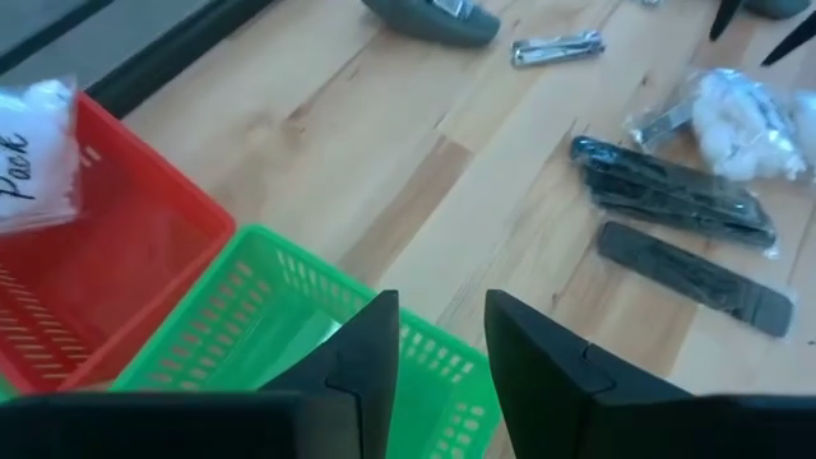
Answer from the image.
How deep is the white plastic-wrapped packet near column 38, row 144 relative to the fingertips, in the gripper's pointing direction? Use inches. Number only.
4.8
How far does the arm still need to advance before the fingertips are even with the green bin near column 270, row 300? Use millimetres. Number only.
122
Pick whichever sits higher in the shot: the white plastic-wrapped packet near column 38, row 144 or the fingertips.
The white plastic-wrapped packet near column 38, row 144
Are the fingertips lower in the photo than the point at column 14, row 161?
Yes
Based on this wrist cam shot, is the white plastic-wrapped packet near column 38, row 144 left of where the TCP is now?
Yes
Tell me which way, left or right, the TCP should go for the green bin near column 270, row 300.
left
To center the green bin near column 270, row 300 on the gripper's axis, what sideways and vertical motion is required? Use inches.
3.7 to the left / 2.6 down
